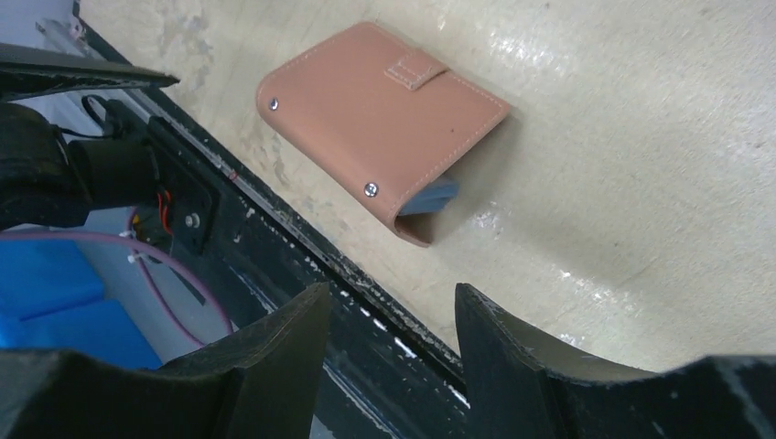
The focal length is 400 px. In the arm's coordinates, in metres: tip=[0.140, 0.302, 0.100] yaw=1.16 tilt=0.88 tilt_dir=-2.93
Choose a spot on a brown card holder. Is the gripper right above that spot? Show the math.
Brown card holder: at (367, 104)
Going straight down, the gripper lands at: (484, 253)
Gap right in the picture ~ -0.041 m
Gap up in the picture ~ 0.078 m
Picture right, in the arm's axes = (cos(yaw), sin(yaw)) = (cos(1.16), sin(1.16)) = (0.399, 0.917)
Picture up, in the arm's axes = (-sin(yaw), cos(yaw)) = (-0.917, 0.399)
Move = gap right * picture right + gap up * picture up = -0.041 * (0.399, 0.917) + 0.078 * (-0.917, 0.399) = (-0.088, -0.006) m
Target = tip + move = (0.140, 0.302) + (-0.088, -0.006) = (0.052, 0.296) m
Length of the move = sqrt((-0.088)**2 + (-0.006)**2) = 0.088 m
Lined up (within 0.02 m)? 0.088 >= 0.02, so no
